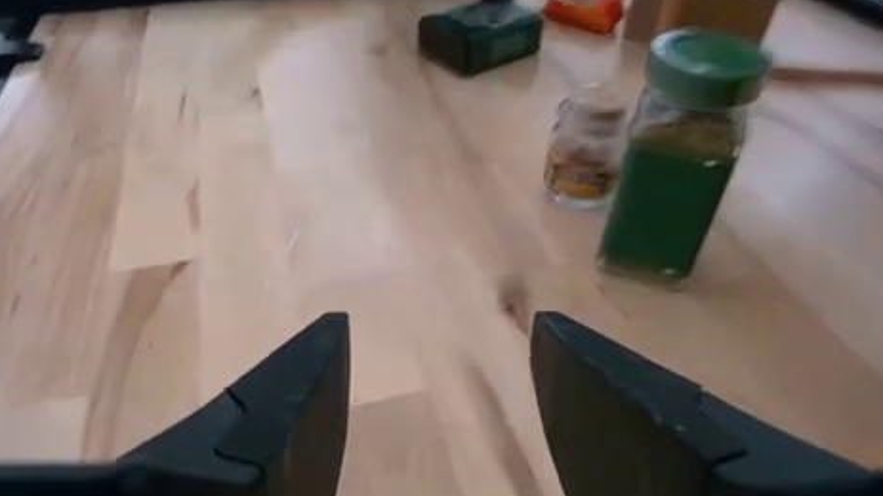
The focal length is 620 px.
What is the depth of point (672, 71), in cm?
23.5
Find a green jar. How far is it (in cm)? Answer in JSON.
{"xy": [706, 69], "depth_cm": 23.1}
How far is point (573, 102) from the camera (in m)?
0.319
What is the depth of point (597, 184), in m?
0.329
